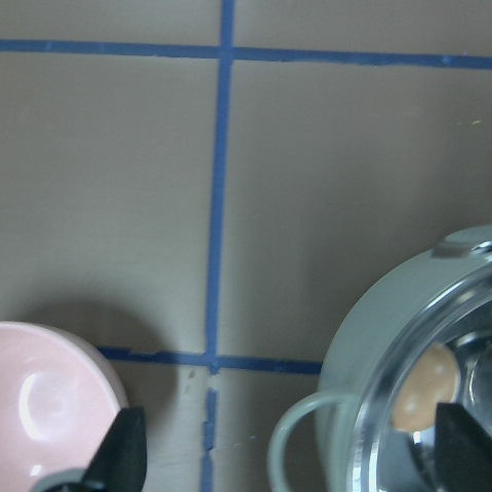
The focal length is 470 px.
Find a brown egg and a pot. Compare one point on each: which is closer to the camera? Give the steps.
Brown egg: pixel (433, 379), depth ≈ 28.7 cm
Pot: pixel (459, 340), depth ≈ 31.6 cm
Depths: 28.7 < 31.6
Closer to the camera: brown egg
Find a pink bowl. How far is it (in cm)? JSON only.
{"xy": [19, 399], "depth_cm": 36.3}
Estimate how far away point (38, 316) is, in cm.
37.3
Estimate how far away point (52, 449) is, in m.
0.36
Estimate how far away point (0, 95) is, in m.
0.38
